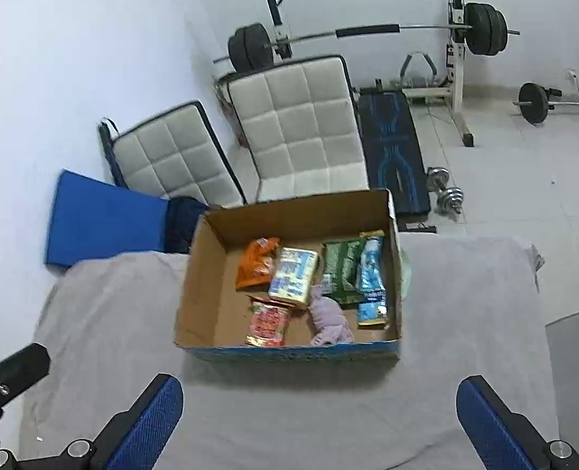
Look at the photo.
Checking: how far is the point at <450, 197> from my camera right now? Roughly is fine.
It's 53 in away.
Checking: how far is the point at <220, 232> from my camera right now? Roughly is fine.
It's 25 in away.
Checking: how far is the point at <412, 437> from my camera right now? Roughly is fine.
It's 15 in away.
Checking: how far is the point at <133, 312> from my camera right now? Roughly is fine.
It's 25 in away.
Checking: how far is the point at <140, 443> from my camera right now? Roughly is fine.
It's 3 in away.
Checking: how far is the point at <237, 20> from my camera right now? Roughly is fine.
It's 68 in away.
